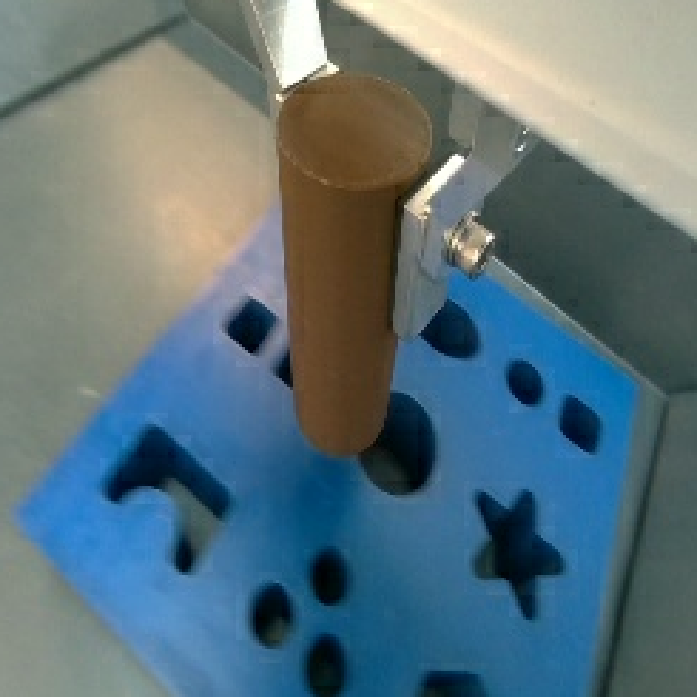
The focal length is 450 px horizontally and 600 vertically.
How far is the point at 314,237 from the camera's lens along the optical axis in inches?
4.49

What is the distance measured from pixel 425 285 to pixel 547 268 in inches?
10.11

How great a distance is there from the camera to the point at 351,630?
182 millimetres

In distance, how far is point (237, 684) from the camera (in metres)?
0.167

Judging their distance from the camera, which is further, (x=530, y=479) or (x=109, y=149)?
(x=109, y=149)

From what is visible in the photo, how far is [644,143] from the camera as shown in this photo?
0.213 feet

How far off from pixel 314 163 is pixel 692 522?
282 millimetres

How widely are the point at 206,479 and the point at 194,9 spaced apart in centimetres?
38.9

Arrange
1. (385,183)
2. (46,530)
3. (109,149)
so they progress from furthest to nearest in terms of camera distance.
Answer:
(109,149) → (46,530) → (385,183)

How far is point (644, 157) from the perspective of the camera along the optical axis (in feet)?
0.215

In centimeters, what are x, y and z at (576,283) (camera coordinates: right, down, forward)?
(17.0, -3.7, 33.2)

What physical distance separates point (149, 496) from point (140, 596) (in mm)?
31

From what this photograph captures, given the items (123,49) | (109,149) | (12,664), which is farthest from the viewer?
(123,49)

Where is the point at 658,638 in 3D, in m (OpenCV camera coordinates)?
(0.162, 0.114, 0.233)

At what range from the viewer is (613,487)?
0.229m

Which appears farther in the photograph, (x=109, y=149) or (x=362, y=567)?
(x=109, y=149)

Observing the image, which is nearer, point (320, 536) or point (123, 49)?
point (320, 536)

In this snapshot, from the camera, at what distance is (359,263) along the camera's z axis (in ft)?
0.383

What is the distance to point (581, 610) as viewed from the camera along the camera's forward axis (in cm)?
20.0

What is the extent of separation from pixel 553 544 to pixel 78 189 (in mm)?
359

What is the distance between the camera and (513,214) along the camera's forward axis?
0.341m

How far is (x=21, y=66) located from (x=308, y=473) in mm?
361

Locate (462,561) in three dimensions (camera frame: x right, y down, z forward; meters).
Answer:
(0.051, 0.072, 0.201)
